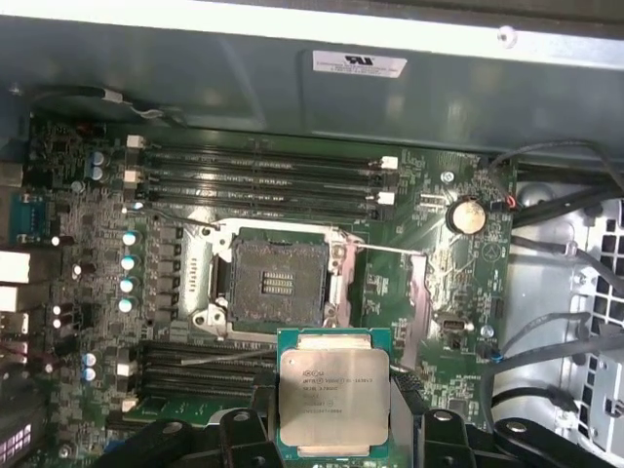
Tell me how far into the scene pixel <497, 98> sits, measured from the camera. 14.9cm
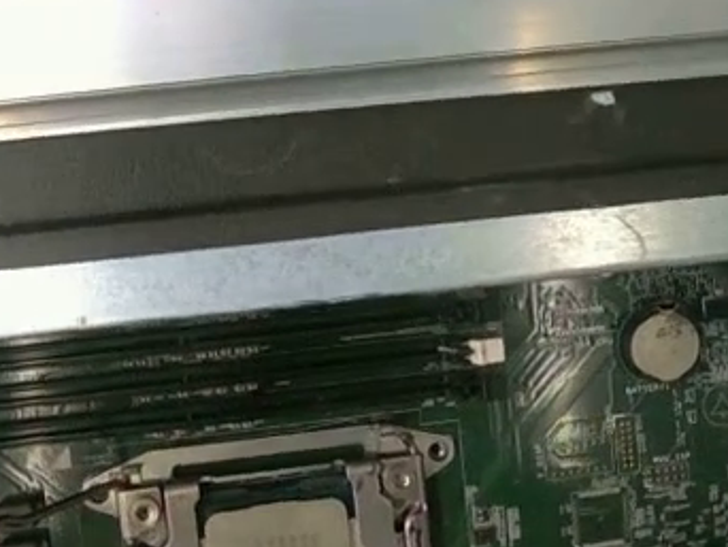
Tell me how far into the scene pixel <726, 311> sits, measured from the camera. 24.9cm
